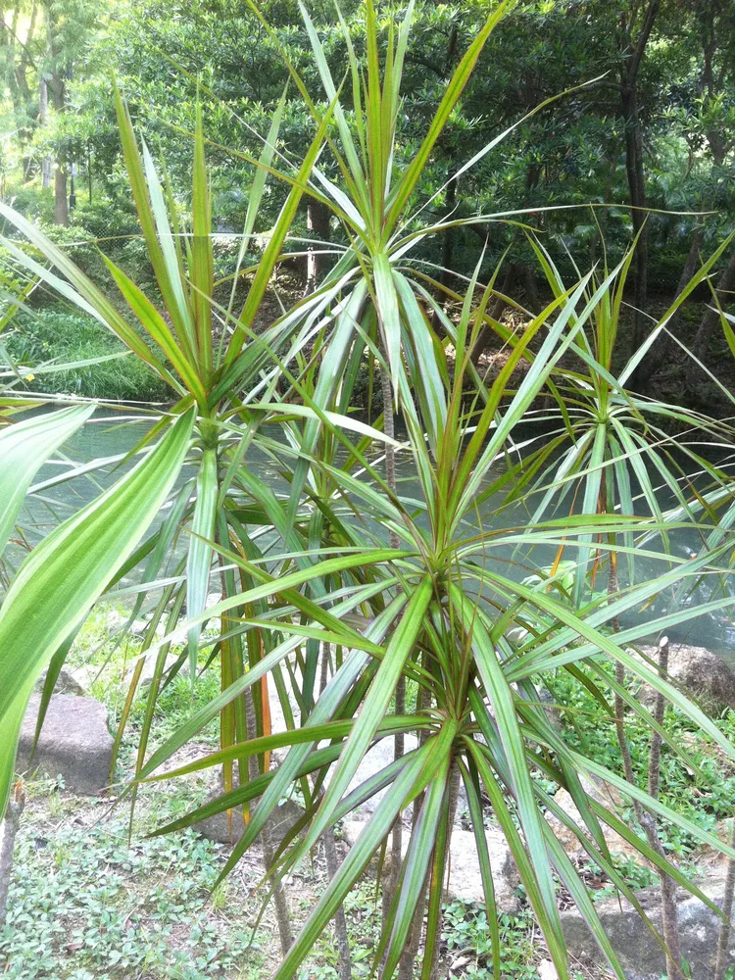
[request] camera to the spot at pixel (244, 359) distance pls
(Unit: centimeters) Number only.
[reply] 190.9
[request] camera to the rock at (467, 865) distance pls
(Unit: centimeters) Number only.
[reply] 256.9
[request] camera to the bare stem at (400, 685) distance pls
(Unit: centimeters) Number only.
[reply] 200.6
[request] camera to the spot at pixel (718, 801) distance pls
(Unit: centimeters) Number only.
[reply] 283.0
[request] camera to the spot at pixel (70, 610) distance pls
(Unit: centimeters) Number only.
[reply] 157.9
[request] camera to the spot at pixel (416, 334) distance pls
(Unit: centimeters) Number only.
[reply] 191.5
